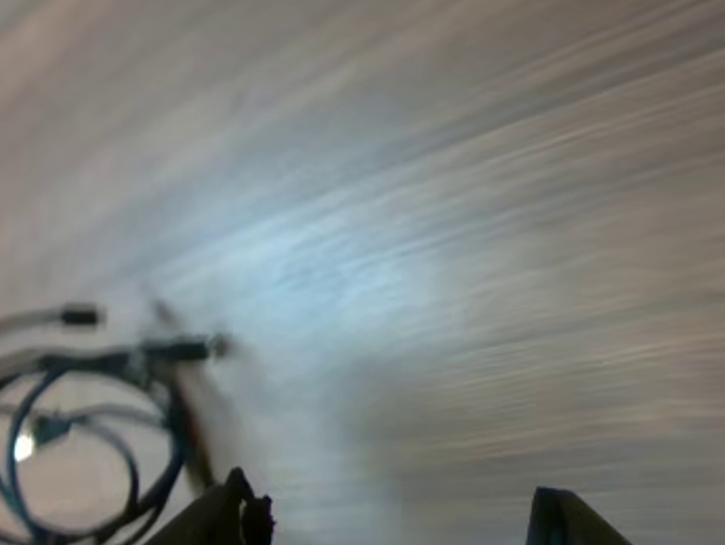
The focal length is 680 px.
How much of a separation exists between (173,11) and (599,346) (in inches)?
13.38

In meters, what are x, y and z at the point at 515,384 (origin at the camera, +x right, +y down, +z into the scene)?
(0.072, 0.052, 0.318)

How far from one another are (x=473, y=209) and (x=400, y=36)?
9.9 centimetres

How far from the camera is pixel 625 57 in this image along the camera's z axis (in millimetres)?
287

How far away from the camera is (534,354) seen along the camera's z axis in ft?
1.024

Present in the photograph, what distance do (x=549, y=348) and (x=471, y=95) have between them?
0.126m

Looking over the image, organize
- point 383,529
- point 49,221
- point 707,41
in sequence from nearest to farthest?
1. point 707,41
2. point 383,529
3. point 49,221

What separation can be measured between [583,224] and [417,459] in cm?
14.5

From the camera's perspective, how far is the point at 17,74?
551 millimetres

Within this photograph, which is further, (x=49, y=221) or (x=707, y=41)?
(x=49, y=221)

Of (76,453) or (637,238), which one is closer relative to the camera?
(637,238)

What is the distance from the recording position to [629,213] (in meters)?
0.287

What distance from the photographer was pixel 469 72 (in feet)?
1.078

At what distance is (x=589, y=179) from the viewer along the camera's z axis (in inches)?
11.67

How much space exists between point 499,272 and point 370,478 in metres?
0.133

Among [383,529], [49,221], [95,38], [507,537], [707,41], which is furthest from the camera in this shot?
[49,221]

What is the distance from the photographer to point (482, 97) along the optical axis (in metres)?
0.325

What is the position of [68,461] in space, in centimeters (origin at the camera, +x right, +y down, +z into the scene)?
(-22.0, 14.2, 52.1)

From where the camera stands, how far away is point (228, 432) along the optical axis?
0.426 metres

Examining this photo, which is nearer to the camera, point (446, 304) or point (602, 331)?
point (602, 331)

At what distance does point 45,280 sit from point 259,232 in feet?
0.733

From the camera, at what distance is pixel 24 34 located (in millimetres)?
546

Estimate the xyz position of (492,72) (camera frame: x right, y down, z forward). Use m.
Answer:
(0.062, -0.095, 0.321)
